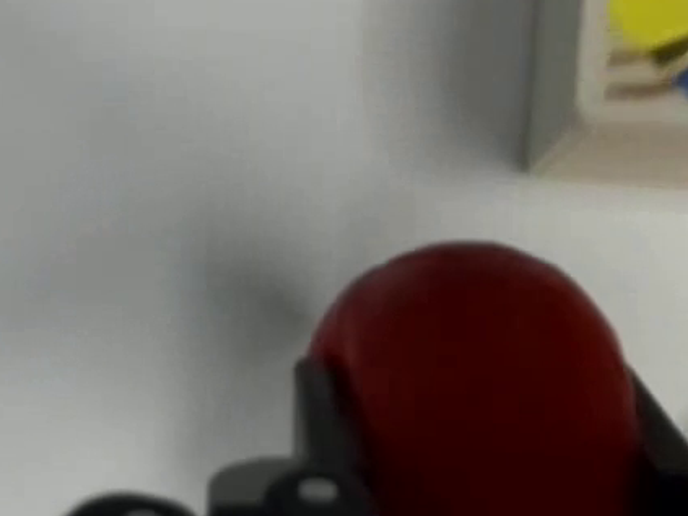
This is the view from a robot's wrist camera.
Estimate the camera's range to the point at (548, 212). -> 0.265 m
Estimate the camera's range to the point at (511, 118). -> 0.266 m
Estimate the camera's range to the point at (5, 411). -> 0.262 m
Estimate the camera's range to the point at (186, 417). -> 0.262 m
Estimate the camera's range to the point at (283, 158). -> 0.266 m
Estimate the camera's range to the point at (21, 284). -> 0.264 m
